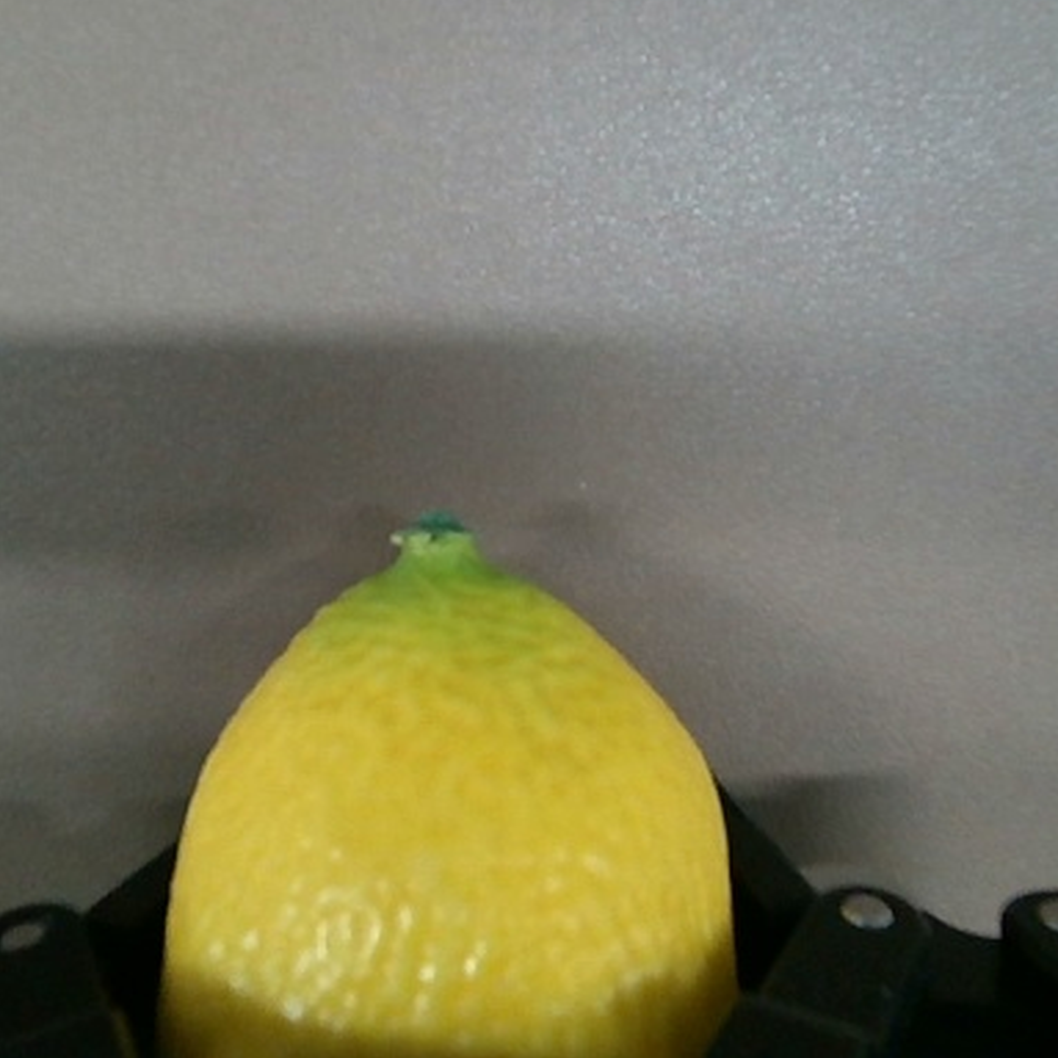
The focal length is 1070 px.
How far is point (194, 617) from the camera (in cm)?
13.8
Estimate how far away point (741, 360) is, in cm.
13.8
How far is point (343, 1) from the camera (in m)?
0.132
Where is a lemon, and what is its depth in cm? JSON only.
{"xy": [451, 852], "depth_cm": 8.5}
